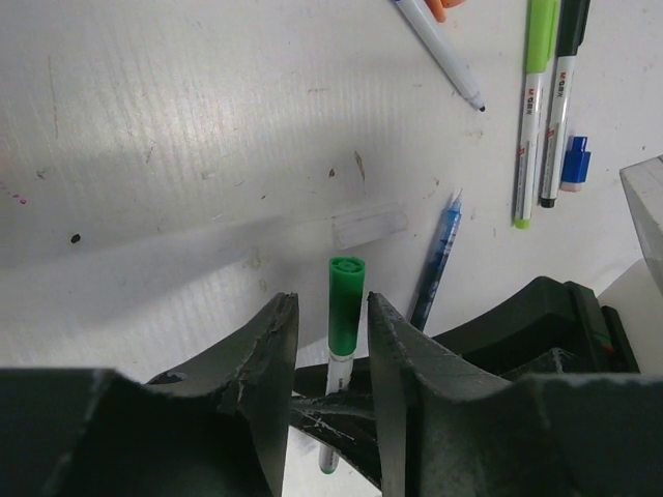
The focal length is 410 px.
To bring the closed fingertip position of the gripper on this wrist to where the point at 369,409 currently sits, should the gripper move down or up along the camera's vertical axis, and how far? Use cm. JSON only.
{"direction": "down", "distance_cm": 4.2}

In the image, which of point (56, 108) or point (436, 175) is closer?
point (56, 108)

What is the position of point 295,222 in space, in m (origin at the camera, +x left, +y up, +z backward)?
(0.016, 0.014, -0.183)

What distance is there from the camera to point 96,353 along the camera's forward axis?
0.15 m

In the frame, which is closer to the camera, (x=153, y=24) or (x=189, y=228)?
(x=153, y=24)

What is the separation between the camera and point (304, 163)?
0.18 meters

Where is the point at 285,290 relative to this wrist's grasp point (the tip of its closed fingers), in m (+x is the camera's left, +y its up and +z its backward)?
(0.022, 0.000, -0.041)

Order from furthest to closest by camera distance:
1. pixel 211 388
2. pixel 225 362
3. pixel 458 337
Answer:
pixel 458 337, pixel 225 362, pixel 211 388

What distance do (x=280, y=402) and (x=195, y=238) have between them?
3.08 inches

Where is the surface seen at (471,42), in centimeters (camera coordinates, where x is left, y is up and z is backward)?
(-7.4, 11.1, -21.4)

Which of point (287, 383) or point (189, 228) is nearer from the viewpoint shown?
point (287, 383)

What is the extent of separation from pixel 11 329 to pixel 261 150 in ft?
0.35

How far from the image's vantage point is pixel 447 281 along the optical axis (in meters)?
0.26

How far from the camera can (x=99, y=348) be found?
5.92 inches

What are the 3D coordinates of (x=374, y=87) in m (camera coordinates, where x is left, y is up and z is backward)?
(-0.020, 0.076, -0.187)

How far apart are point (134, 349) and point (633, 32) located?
0.40 metres

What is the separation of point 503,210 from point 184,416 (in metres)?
0.27

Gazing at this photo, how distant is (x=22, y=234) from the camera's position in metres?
0.13

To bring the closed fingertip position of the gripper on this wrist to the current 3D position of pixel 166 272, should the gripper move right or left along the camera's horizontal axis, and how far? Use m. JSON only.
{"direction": "left", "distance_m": 0.064}

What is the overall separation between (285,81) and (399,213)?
0.299 ft

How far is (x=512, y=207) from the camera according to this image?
27.8 centimetres

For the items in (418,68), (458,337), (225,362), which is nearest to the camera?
(225,362)

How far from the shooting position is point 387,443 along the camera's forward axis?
0.318ft

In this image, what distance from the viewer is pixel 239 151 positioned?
160 millimetres

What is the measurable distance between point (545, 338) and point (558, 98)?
0.644ft

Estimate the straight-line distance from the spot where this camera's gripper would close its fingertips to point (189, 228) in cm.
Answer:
6.2

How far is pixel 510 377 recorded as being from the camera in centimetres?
13.4
